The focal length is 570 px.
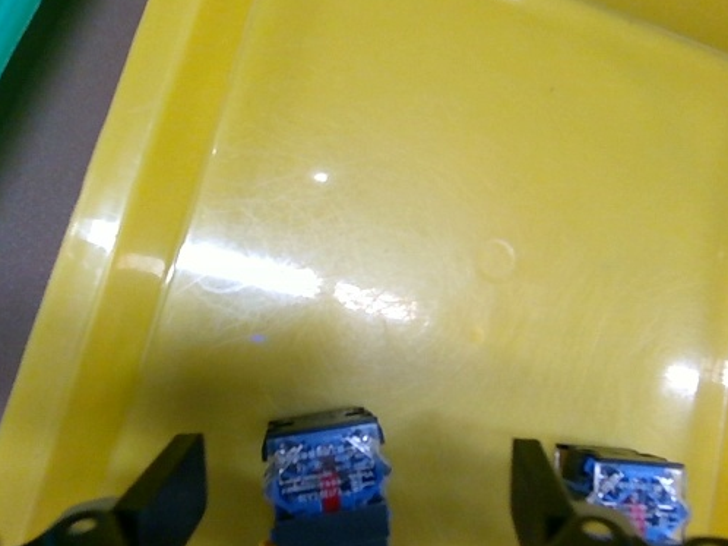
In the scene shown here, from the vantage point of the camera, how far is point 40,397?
0.155 metres

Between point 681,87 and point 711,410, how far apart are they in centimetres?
13.3

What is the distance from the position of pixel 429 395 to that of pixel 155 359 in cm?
9.2

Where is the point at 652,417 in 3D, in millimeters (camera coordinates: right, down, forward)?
(111, 56, 213)

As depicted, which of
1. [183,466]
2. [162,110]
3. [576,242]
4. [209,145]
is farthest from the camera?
[576,242]

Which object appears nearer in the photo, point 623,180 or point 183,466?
point 183,466

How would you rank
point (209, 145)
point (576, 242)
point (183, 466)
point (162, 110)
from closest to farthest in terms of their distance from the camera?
point (183, 466)
point (162, 110)
point (209, 145)
point (576, 242)

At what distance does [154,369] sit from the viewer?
186 millimetres

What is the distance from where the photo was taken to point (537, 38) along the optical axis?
21.7 cm

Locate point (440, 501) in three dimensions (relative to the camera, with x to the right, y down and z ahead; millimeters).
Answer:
(27, 79, 198)

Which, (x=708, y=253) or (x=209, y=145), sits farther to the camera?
(x=708, y=253)

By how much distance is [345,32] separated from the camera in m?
0.205

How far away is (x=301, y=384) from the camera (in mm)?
193

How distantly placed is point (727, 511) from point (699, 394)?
4.4 cm

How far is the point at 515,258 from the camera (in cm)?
20.9

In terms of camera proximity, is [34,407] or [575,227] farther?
[575,227]

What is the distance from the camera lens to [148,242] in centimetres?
17.4

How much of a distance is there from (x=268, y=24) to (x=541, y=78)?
106mm

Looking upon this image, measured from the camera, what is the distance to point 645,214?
219mm

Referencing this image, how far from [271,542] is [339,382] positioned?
0.052 metres

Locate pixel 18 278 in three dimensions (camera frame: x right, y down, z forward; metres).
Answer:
(-0.108, 0.002, 0.182)

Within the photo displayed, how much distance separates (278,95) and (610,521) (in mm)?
163

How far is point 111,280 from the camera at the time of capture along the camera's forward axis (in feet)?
0.533
